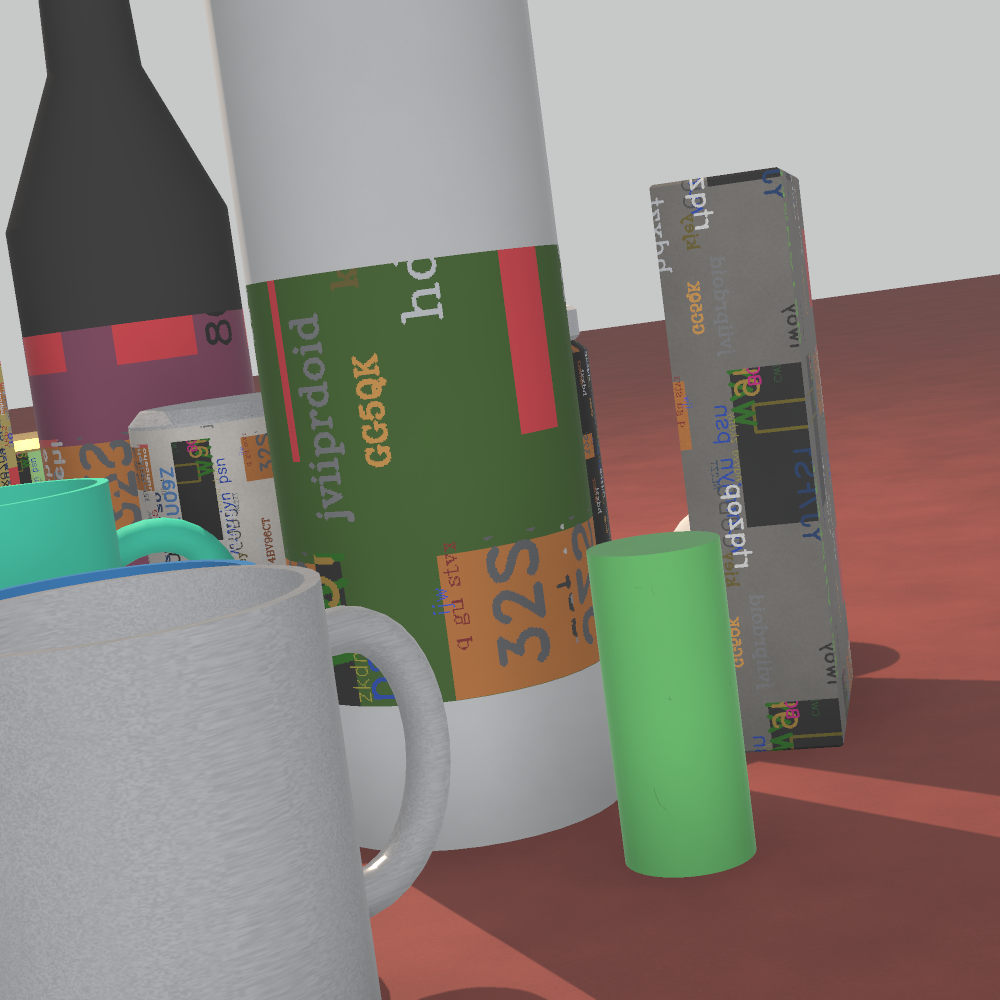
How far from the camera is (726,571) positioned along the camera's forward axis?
515mm

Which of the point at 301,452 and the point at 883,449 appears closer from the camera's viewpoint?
the point at 301,452

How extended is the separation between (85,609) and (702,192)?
226 mm

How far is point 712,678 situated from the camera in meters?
0.420

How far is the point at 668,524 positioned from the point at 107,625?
0.669 meters

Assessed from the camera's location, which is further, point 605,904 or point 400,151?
point 400,151

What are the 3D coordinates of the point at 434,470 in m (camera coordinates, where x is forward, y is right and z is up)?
(0.455, -0.017, 0.008)

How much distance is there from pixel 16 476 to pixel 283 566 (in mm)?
362

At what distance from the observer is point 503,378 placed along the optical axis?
45.9cm

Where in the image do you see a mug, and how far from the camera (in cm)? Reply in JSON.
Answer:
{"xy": [199, 789], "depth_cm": 29.9}

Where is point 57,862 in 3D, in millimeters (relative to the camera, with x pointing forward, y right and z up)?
(295, -74, -61)

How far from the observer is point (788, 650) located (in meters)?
0.515

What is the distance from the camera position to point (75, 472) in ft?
1.928

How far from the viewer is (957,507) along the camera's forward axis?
0.935 m

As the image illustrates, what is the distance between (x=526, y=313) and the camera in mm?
465

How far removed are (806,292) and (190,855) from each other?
32.5 cm

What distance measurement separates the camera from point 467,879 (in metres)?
0.442

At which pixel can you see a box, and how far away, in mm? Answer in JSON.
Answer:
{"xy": [758, 444], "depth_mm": 508}

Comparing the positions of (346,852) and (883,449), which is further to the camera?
(883,449)
